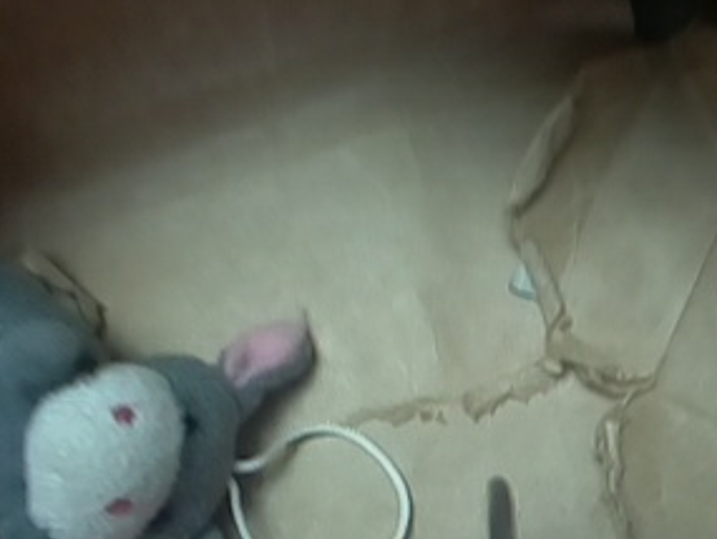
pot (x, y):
not found
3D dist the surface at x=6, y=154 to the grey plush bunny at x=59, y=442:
82 mm
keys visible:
false
